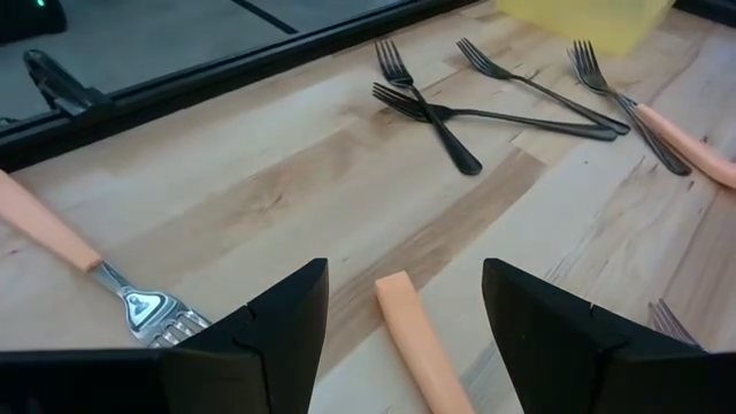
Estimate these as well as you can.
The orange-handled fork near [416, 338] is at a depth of 0.176 m.
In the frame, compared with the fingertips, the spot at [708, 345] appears lower.
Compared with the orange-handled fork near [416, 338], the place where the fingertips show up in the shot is higher.
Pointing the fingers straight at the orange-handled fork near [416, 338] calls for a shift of 0.011 m right and 0.062 m down.
